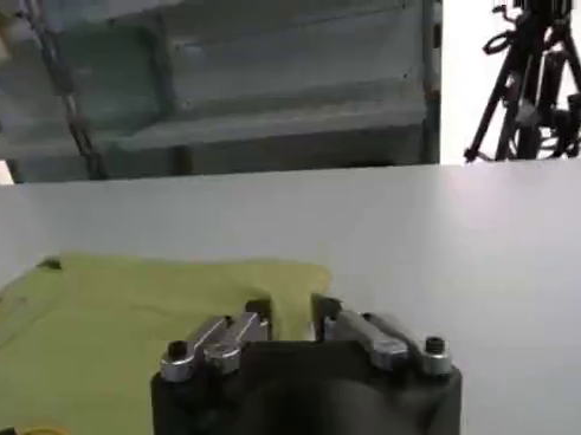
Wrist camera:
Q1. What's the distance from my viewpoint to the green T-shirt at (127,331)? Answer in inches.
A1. Approx. 11.1in

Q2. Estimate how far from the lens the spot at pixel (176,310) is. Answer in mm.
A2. Approx. 293mm

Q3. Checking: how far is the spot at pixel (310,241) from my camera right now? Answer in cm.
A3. Approx. 35.6cm

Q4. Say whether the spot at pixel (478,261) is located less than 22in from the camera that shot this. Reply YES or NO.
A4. YES

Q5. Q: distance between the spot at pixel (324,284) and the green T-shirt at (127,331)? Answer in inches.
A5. Approx. 5.8in

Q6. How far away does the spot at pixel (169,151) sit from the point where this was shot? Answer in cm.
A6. Approx. 150.1cm

